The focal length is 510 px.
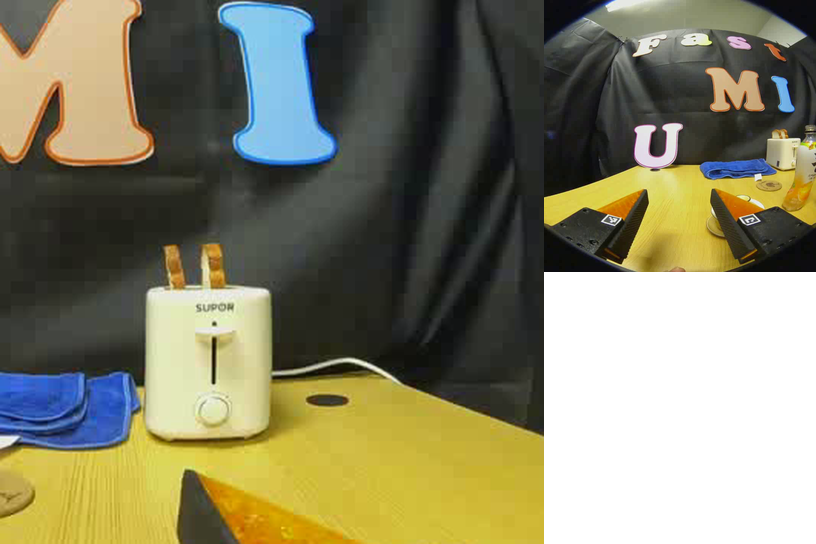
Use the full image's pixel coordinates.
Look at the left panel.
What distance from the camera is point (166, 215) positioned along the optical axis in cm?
69.0

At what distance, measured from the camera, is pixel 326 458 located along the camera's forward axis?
450 mm

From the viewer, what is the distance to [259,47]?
715 mm

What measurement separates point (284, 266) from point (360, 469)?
0.384 meters

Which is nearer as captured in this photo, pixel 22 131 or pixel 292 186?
pixel 22 131

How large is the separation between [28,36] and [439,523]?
0.837 meters

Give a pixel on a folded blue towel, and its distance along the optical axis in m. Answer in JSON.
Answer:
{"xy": [13, 403], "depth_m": 0.500}

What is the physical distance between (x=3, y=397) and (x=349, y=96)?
72.1 centimetres

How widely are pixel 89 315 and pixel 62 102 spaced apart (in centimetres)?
36.0

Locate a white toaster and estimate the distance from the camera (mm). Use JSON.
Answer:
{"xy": [211, 359], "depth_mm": 473}

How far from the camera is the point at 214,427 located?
477 mm

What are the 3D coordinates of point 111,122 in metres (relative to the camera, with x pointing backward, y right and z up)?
(-0.655, -0.220, 0.249)

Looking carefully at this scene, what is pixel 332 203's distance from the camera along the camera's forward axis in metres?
0.750

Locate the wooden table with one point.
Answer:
(473, 486)

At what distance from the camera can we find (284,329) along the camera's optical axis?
0.747 meters

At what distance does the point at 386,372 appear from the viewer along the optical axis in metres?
0.782

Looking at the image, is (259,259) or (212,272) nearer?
(212,272)

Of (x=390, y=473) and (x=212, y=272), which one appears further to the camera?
(x=212, y=272)

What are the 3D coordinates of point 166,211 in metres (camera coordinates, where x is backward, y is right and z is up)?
(-0.690, -0.149, 0.099)

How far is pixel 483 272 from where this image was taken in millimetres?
791
